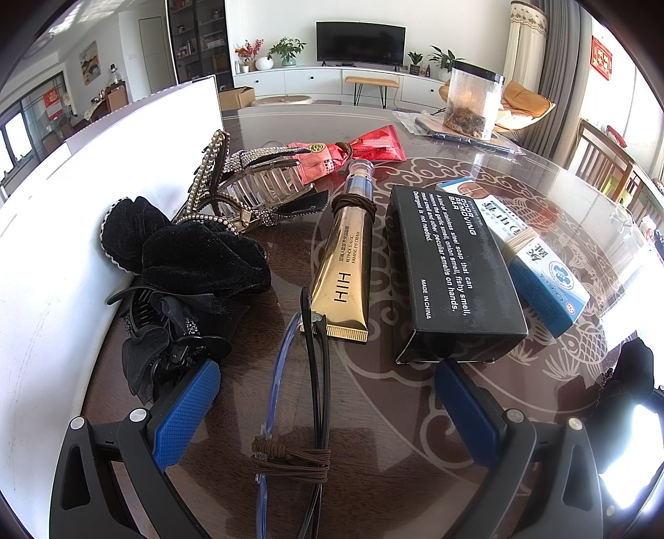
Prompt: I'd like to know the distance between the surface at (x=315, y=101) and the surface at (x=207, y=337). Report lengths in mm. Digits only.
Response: 2662

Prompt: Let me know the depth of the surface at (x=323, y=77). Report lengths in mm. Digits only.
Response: 1876

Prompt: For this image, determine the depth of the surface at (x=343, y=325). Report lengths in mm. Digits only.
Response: 119

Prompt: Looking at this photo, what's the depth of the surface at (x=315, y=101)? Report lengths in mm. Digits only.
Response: 2021

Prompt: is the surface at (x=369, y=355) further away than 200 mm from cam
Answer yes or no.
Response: no

